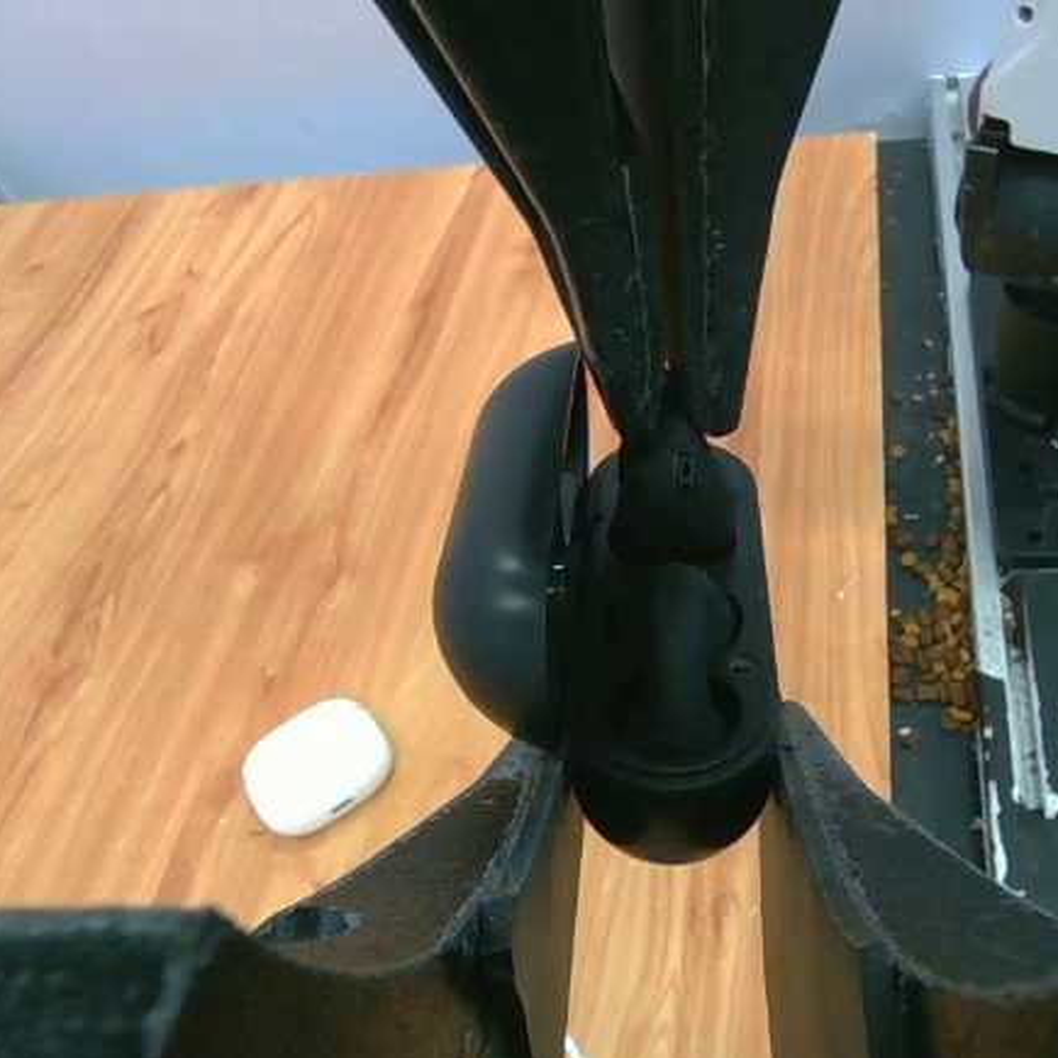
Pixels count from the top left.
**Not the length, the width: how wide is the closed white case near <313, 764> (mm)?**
Around 54 millimeters across.

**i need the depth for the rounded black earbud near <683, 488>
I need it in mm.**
Maybe 133 millimeters.

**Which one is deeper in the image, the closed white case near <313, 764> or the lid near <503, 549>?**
The closed white case is the farther one.

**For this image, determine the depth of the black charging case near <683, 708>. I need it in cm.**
Looks like 11.6 centimeters.

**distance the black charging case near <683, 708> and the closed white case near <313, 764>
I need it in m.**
Roughly 0.317 meters in a straight line.

